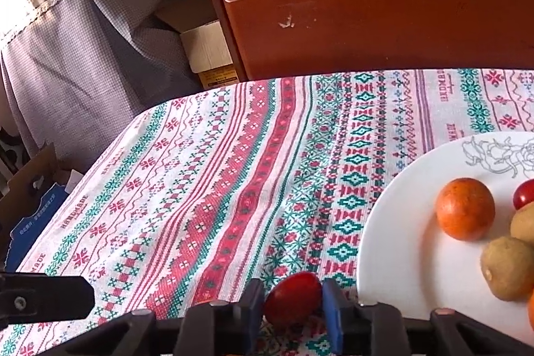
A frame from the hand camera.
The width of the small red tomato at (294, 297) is 2.8 centimetres.
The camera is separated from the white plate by 15.8 centimetres.
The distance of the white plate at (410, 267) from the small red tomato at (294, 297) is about 5.8 centimetres.
